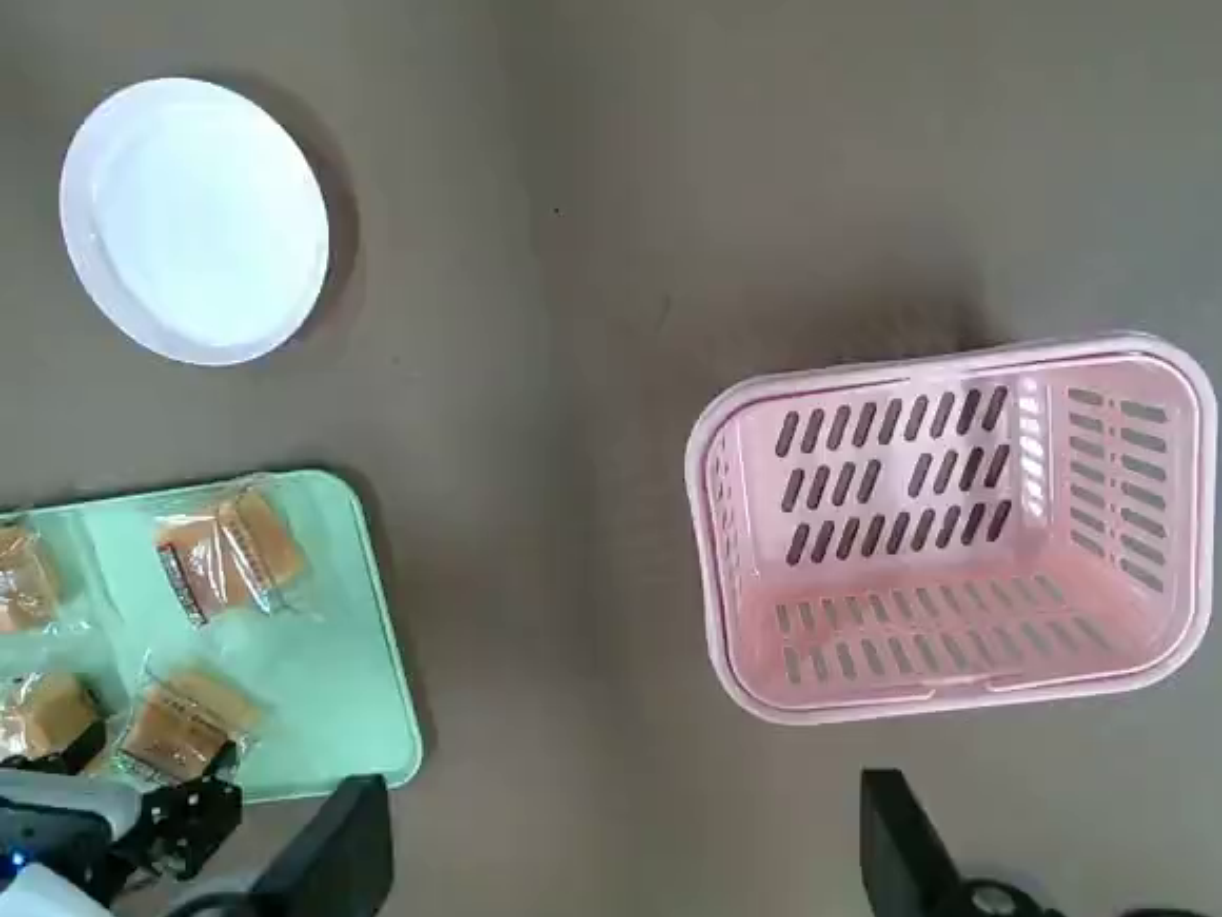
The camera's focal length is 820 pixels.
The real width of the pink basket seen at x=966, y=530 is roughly 27.3 cm.
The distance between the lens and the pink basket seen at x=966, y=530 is 58.9 cm.
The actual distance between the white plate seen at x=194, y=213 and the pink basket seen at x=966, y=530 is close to 58.5 cm.
